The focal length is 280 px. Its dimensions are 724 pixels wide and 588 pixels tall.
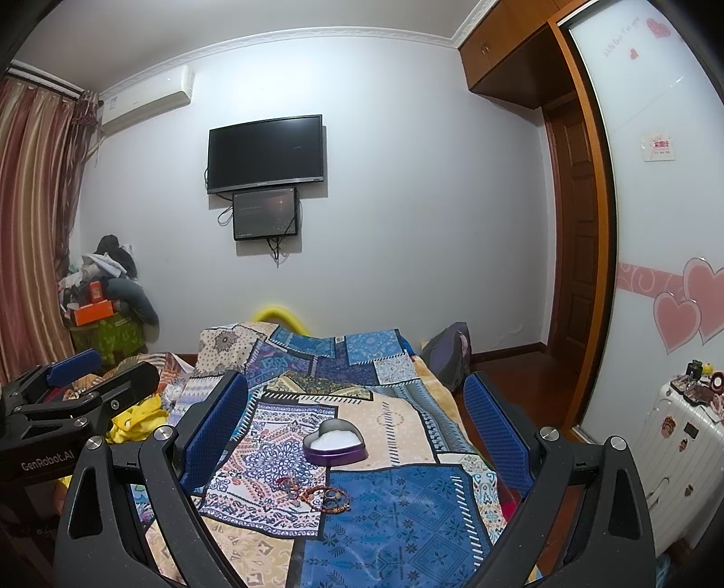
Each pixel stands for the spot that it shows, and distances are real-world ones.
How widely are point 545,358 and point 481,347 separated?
61.6 centimetres

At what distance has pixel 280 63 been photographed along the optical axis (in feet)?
4.460

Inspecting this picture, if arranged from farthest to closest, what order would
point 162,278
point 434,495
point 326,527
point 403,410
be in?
point 162,278
point 403,410
point 434,495
point 326,527

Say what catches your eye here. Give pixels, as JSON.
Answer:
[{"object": "white suitcase", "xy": [678, 447]}, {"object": "heart-decorated wardrobe door", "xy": [655, 226]}]

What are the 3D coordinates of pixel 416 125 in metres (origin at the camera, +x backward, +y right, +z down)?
(-1.535, 0.416, -1.135)

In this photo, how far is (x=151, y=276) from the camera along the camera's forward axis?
62.18 inches

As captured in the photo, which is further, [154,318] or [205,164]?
[154,318]

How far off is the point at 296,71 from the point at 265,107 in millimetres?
348

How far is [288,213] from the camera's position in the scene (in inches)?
60.15

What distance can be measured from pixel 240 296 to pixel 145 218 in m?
0.927

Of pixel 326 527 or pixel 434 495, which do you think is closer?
pixel 326 527

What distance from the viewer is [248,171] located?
144.8 centimetres

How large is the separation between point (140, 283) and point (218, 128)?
1187 mm

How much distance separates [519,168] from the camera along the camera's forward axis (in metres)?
1.641

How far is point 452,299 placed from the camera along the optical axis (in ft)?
5.896

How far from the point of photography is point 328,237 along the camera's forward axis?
1.645m

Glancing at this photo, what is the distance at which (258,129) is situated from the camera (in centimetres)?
139.5

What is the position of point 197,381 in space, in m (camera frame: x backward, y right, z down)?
(-0.750, -0.483, 0.255)
